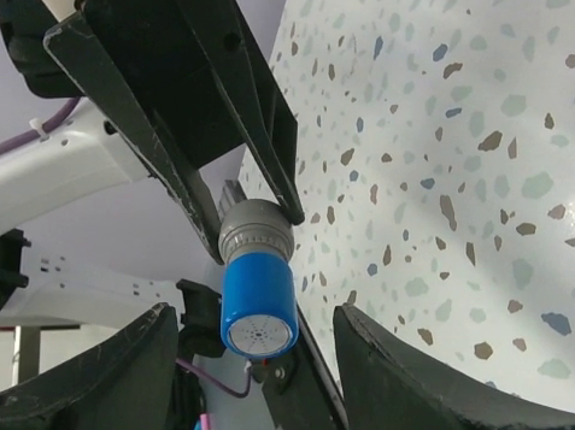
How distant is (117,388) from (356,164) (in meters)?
0.433

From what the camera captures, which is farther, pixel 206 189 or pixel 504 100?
pixel 504 100

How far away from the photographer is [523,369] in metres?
0.305

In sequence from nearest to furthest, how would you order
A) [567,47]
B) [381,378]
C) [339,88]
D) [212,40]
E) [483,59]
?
[381,378]
[212,40]
[567,47]
[483,59]
[339,88]

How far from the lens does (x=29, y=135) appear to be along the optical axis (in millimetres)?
351

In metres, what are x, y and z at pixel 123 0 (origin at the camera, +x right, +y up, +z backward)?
(-0.070, 0.092, -0.205)

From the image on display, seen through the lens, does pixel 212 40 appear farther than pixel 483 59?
No

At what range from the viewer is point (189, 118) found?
246 mm

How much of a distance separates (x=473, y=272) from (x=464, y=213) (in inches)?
1.74

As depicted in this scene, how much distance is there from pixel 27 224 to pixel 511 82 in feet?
2.377

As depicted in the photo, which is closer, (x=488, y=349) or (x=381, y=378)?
(x=381, y=378)

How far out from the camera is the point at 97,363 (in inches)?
3.45

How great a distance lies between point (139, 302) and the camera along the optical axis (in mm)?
521

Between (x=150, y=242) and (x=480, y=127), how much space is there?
657 mm

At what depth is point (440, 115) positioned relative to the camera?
389 millimetres

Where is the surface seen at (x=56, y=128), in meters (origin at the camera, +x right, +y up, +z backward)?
(-0.174, 0.065, -0.349)

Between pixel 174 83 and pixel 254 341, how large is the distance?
0.136m

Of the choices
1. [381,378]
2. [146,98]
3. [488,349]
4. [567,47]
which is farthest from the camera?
[488,349]

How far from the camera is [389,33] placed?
454 mm

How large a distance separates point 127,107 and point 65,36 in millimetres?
37

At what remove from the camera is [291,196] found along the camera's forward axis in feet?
0.660

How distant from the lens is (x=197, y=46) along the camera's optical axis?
225 millimetres

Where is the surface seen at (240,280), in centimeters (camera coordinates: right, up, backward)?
(-1.7, -2.4, -17.0)
